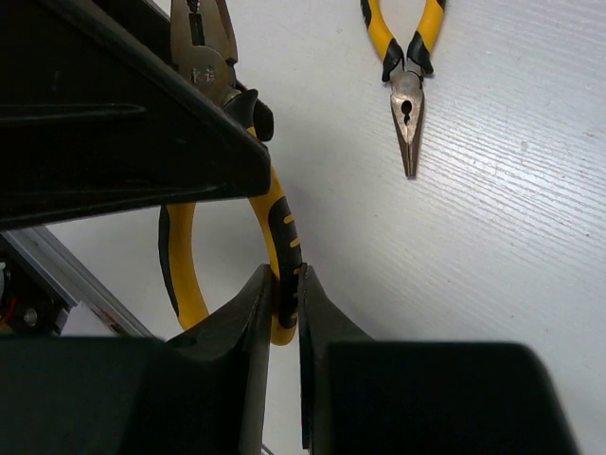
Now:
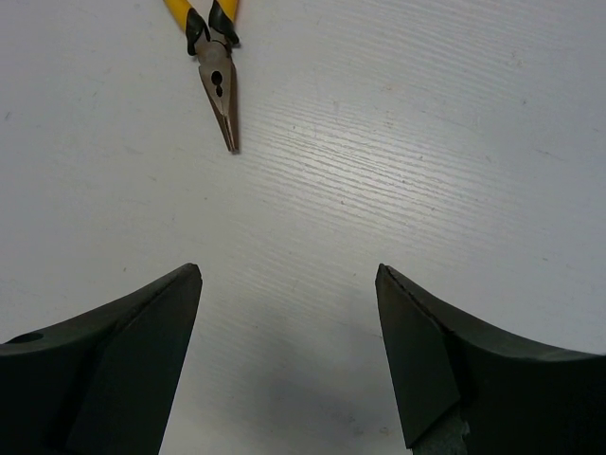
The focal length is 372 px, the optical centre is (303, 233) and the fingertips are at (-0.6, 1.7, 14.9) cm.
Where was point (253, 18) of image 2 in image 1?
[449, 48]
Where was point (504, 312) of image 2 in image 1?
out of view
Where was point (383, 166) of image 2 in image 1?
[567, 215]
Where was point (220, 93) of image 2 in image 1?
[407, 121]
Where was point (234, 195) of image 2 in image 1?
[403, 217]
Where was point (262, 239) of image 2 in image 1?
[423, 263]
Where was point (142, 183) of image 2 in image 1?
[321, 192]
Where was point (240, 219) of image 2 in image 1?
[404, 240]
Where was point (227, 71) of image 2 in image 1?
[418, 102]
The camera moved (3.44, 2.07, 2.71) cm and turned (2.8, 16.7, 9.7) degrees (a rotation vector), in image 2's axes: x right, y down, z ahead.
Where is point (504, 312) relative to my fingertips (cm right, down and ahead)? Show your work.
Match in image 1: out of view, so can't triangulate
Estimated depth ≈ 20.5 cm
Right of the camera = (x - centre x) * depth / focal length = (504 - 303) * 20.5 / 372 = 11.1 cm
Down from the camera = (y - centre y) * depth / focal length = (312 - 233) * 20.5 / 372 = 4.4 cm
Offset = (right, down, depth) - fingertips = (11.1, 4.4, 20.5) - (-0.6, 1.7, 14.9) = (11.7, 2.7, 5.6) cm
If I closed now, would that point be between the fingertips? no
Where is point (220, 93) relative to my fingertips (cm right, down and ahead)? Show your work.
Match in image 1: (407, 121)
Lens distortion: small
Without the rotation = (407, 121) rotated by (-2.8, -16.7, -9.7) degrees = (278, 137)
Parallax in x = 278 - 220 = 58 px
Pixels from centre = 278 - 303 = -25 px
Depth = (focal length * move right - pixels from centre * move ahead) / parallax = (372 * 3.44 - (-25) * 2.71) / 58 = (1279.68 - (-67.75)) / 58 = 1347.43 / 58 = 23.2 cm
Right of the camera = (x - centre x) * depth / focal length = (220 - 303) * 23.2 / 372 = -5.2 cm
Down from the camera = (y - centre y) * depth / focal length = (93 - 233) * 23.2 / 372 = -8.7 cm
Offset = (right, down, depth) - fingertips = (-5.2, -8.7, 23.2) - (-0.6, 1.7, 14.9) = (-4.6, -10.4, 8.3) cm
If I closed now, would that point be between the fingertips? no
